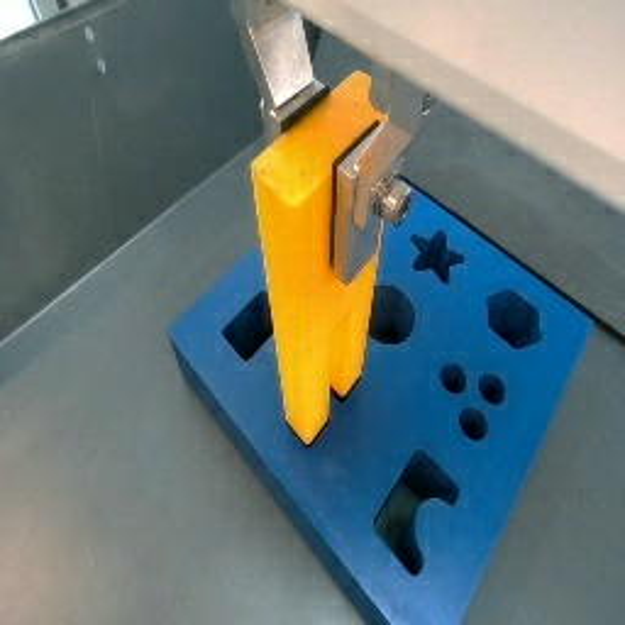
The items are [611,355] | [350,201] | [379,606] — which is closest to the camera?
[350,201]

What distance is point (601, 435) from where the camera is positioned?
299 millimetres

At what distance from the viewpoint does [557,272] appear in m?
0.356

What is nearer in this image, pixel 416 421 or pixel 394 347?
pixel 416 421

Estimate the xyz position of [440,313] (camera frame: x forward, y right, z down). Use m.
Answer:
(0.289, 0.103, 0.001)

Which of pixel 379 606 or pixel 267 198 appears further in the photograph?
pixel 379 606

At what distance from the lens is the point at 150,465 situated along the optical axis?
28.3cm

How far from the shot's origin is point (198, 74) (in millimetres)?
387

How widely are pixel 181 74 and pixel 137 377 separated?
0.226 m

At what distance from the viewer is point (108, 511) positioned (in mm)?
268

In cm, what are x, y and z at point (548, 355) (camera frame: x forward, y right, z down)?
(27.4, 17.6, 2.3)

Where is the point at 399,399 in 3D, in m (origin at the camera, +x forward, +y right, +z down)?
(0.256, 0.063, 0.044)

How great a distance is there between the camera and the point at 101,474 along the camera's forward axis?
0.916ft

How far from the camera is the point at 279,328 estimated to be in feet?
0.548

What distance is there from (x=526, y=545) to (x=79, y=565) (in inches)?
11.97

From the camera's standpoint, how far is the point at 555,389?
0.262 metres

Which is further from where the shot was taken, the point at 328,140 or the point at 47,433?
the point at 47,433

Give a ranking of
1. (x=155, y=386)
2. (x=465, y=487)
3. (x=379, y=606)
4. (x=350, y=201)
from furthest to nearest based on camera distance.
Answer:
(x=155, y=386) → (x=465, y=487) → (x=379, y=606) → (x=350, y=201)

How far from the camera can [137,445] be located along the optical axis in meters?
0.290

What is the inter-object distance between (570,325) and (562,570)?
0.130 metres

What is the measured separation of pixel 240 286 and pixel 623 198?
258 mm

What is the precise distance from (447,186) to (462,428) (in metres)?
0.218

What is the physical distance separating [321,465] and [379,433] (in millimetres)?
41
